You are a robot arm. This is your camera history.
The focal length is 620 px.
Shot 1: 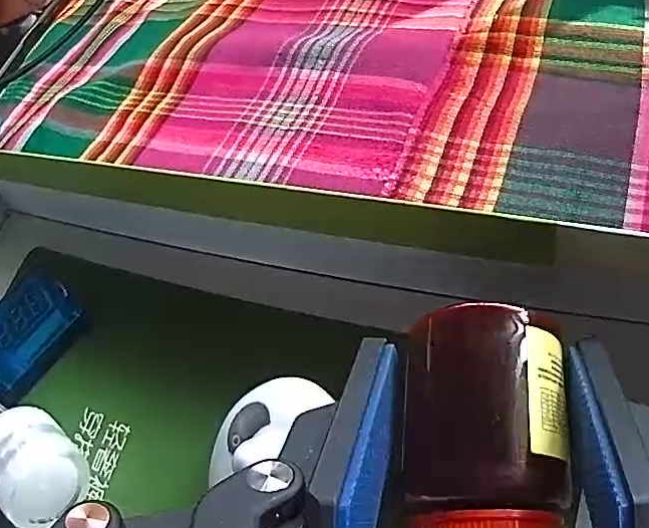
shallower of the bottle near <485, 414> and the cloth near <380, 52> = bottle
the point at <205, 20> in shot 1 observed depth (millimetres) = 260
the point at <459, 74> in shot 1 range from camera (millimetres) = 200
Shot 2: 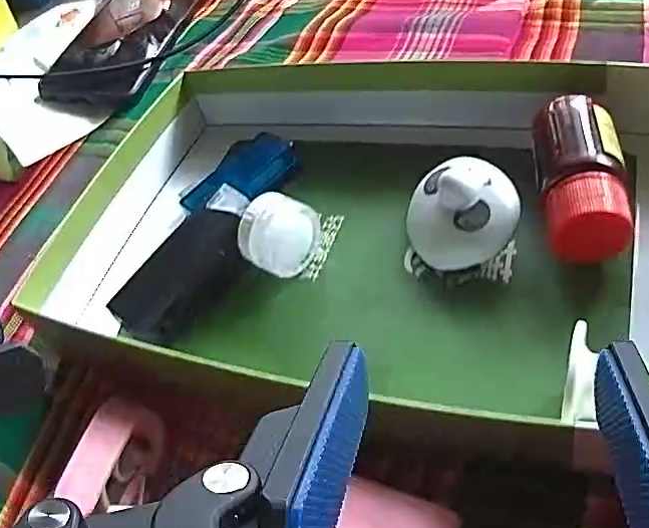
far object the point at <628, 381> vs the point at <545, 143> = point at <545, 143>
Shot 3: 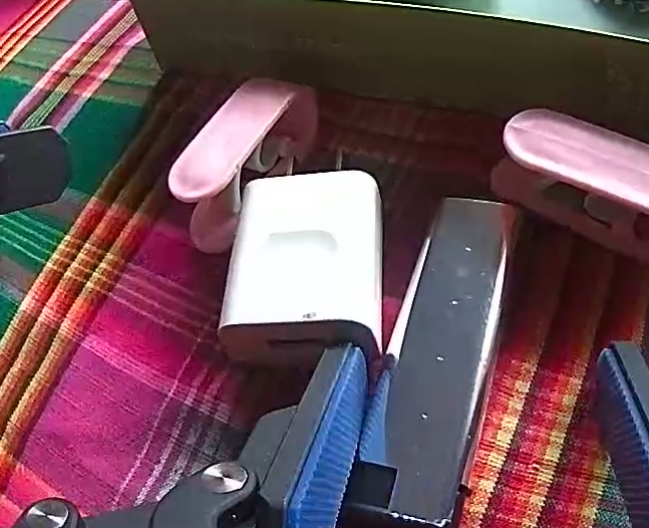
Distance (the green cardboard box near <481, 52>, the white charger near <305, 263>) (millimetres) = 68
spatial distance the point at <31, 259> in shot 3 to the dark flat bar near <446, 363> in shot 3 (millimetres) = 130
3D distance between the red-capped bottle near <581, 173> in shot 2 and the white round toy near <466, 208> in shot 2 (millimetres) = 40
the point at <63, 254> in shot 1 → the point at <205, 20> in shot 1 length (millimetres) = 126
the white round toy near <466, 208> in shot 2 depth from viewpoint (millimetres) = 200
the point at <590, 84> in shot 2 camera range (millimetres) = 213
